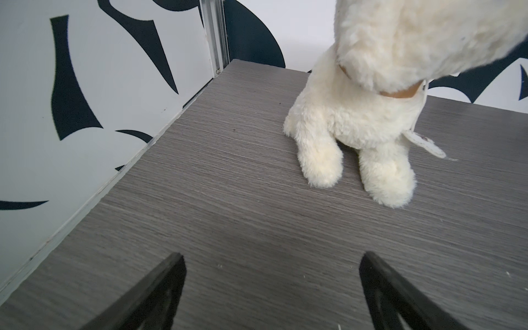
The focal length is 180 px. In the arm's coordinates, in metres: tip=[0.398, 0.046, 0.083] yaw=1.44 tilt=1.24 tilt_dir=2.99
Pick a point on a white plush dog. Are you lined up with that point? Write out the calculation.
White plush dog: pixel (357, 114)
Going straight down, the gripper lands at: (264, 293)
Gap right in the picture ≈ 0.076 m
Gap up in the picture ≈ 0.107 m
Picture right, in the arm's axes = (cos(yaw), sin(yaw)) = (cos(1.44), sin(1.44)) = (0.130, 0.991)
Picture up, in the arm's axes = (-sin(yaw), cos(yaw)) = (-0.991, 0.130)
Move = gap right · picture right + gap up · picture up = 0.076 · (0.130, 0.991) + 0.107 · (-0.991, 0.130) = (-0.096, 0.089) m
Target = tip + move = (0.398, 0.046) + (-0.096, 0.089) = (0.302, 0.135) m
Length of the move = √((-0.096)² + 0.089²) = 0.131 m
Lined up (within 0.02 m)? 0.131 ≥ 0.02, so no
